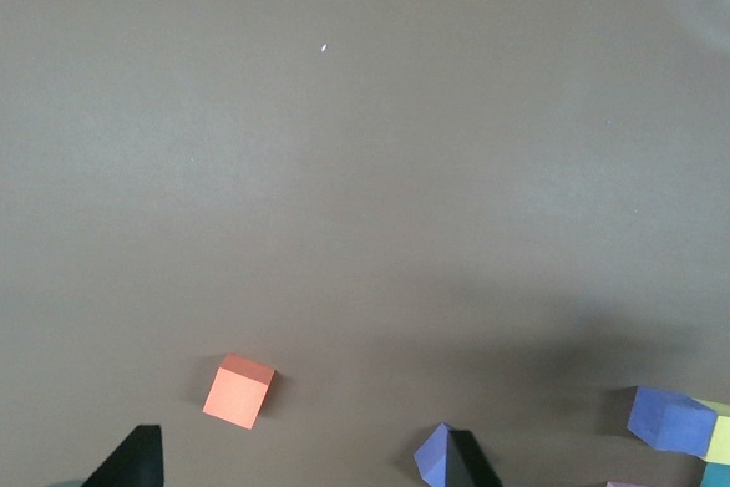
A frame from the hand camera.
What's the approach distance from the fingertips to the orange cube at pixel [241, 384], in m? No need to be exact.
0.39 metres

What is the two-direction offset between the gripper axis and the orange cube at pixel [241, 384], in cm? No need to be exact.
left: 10 centimetres, down: 10 centimetres

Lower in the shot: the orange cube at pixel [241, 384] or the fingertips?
the fingertips

